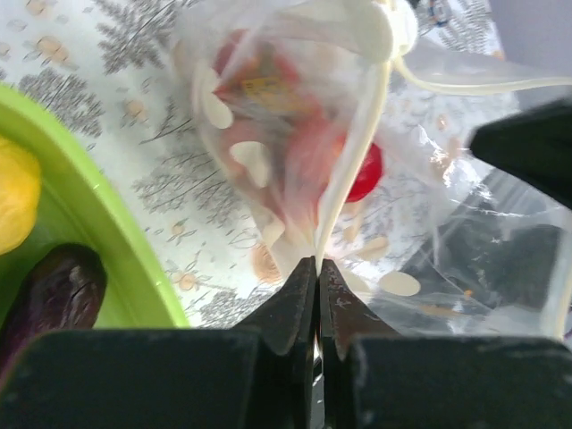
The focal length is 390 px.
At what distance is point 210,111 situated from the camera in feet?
0.92

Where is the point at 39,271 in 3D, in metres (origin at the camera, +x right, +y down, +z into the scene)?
(-0.137, 0.032, 0.227)

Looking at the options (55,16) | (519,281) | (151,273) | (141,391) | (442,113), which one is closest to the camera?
(141,391)

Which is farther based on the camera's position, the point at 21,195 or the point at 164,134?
the point at 164,134

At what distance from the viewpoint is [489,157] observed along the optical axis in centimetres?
18.2

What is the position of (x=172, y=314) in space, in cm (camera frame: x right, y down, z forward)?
(-6.3, 5.6, 22.2)

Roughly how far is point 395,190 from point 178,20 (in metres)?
0.27

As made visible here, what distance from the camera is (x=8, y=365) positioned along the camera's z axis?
0.719 feet

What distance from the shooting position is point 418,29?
0.45m

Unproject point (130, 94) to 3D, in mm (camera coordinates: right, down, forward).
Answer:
(-111, -87, 289)

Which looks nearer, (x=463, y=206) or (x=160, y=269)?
(x=160, y=269)

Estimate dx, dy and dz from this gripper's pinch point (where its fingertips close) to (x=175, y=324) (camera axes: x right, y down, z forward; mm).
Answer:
(-74, 42, 75)

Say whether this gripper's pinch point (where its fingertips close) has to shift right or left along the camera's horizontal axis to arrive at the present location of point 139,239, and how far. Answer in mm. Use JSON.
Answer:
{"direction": "left", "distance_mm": 90}

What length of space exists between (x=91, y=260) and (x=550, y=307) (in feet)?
1.30

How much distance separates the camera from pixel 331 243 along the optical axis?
0.38 metres

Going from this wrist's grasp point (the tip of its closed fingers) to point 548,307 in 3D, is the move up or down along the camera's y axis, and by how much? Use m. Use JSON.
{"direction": "down", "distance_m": 0.071}

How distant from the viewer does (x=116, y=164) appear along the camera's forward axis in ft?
0.93

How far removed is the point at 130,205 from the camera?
28.7 cm

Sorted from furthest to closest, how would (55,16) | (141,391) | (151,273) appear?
(55,16) > (151,273) > (141,391)

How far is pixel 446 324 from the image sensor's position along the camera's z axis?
0.45 meters

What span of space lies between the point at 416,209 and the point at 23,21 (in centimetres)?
38.7

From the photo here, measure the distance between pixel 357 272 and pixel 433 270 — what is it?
0.12 metres

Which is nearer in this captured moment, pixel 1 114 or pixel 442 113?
pixel 1 114

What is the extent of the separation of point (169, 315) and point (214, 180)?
129 millimetres

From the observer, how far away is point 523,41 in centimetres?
55.7

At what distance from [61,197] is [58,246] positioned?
32 mm

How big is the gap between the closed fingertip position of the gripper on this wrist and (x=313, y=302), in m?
0.05
